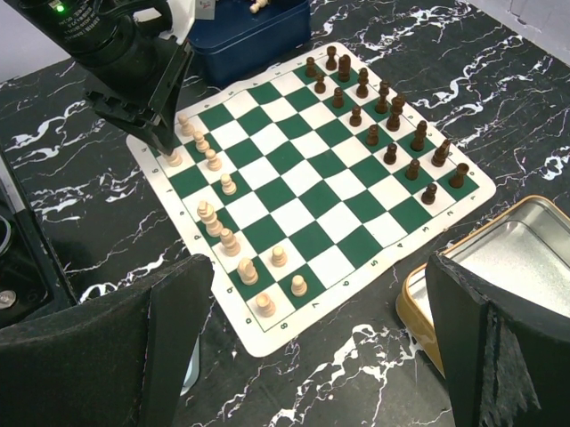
Estimate depth: the board. Give it in cm. Just the number.
=> 44.3
I'd like to know the width of the board. Give it in cm. Just the number.
=> 33.1
Depth reading at the blue tray? Give it in cm. Just the number.
=> 49.7
